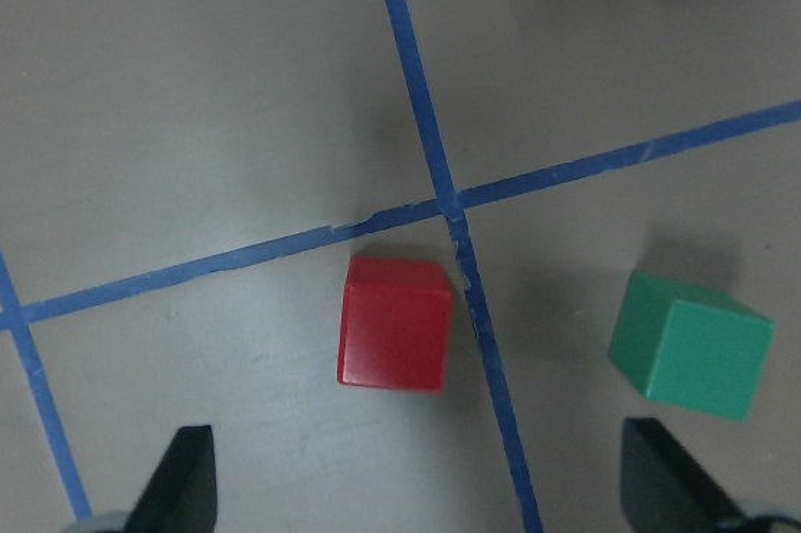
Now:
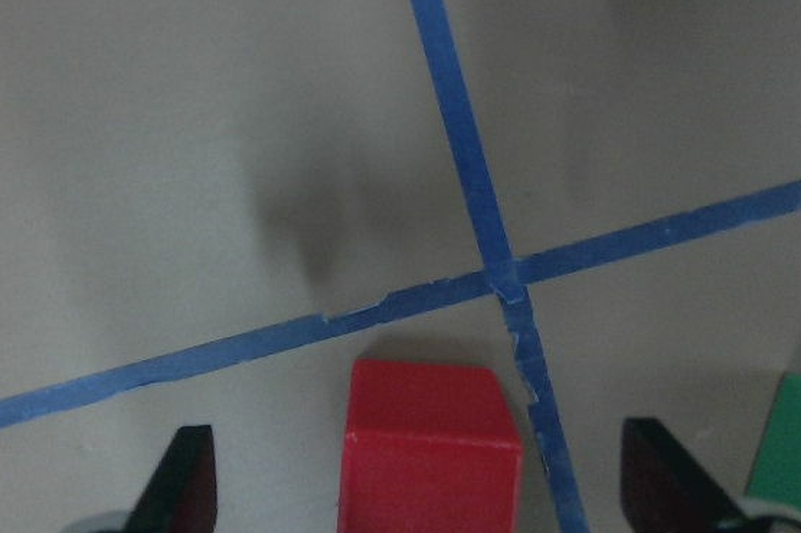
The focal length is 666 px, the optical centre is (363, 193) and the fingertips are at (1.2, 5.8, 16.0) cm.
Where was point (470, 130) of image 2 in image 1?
[428, 107]
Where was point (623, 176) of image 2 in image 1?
[525, 141]
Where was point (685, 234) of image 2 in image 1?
[566, 177]
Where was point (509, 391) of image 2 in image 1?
[452, 280]
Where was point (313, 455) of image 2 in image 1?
[321, 322]
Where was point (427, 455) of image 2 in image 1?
[394, 299]
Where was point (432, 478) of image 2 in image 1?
[397, 314]
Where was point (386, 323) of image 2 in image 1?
[372, 233]
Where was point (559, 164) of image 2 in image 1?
[485, 133]
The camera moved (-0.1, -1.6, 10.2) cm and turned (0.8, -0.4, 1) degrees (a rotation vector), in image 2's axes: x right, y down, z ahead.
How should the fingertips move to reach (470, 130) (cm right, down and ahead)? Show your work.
Match in image 1: (428, 107)
Lens distortion: small
Without the rotation = (428, 107) rotated by (-0.8, 0.4, -1) degrees = (431, 115)
Shift in x = 431 - 470 = -39 px
Pixels from centre = 431 - 363 = 68 px
Depth = (focal length * move right - pixels from centre * move ahead) / shift = (666 * (-0.1) - 68 * 10.2) / (-39) = (-66.6 - 693.6) / (-39) = -760.2 / (-39) = 19.5 cm
Right of the camera = (x - centre x) * depth / focal length = (470 - 363) * 19.5 / 666 = 3.1 cm
Down from the camera = (y - centre y) * depth / focal length = (130 - 193) * 19.5 / 666 = -1.8 cm
From the fingertips = (right, down, depth) - fingertips = (3.1, -1.8, 19.5) - (1.2, 5.8, 16.0) = (1.9, -7.6, 3.5) cm
Would the fingertips close on that exact spot? no
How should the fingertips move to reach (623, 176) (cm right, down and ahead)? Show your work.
Match in image 1: (525, 141)
Lens distortion: small
Without the rotation = (525, 141) rotated by (-0.8, 0.4, -1) degrees = (529, 147)
Shift in x = 529 - 623 = -94 px
Pixels from centre = 529 - 363 = 166 px
Depth = (focal length * move right - pixels from centre * move ahead) / shift = (666 * (-0.1) - 166 * 10.2) / (-94) = (-66.6 - 1693.2) / (-94) = -1759.8 / (-94) = 18.7 cm
Right of the camera = (x - centre x) * depth / focal length = (623 - 363) * 18.7 / 666 = 7.3 cm
Down from the camera = (y - centre y) * depth / focal length = (176 - 193) * 18.7 / 666 = -0.5 cm
From the fingertips = (right, down, depth) - fingertips = (7.3, -0.5, 18.7) - (1.2, 5.8, 16.0) = (6.1, -6.3, 2.7) cm
Would the fingertips close on that exact spot? no
